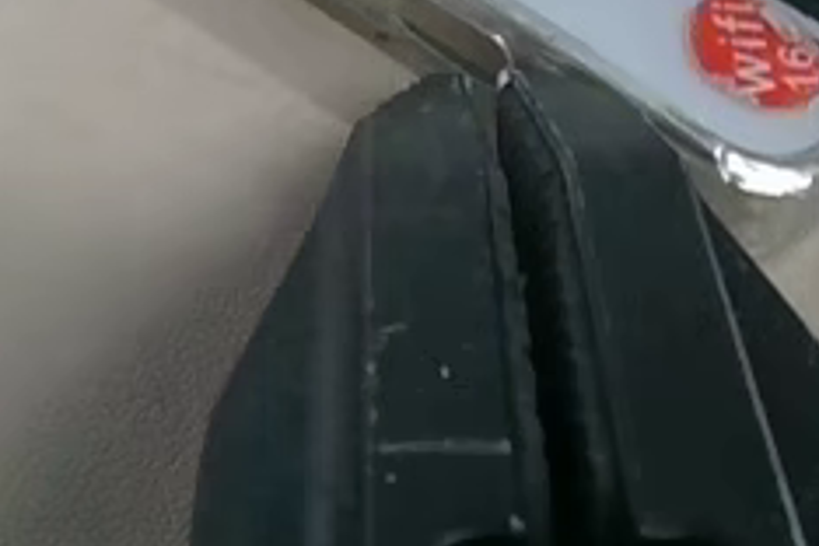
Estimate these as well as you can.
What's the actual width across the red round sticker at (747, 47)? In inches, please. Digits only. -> 0.4
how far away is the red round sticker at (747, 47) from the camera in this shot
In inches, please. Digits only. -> 4.3
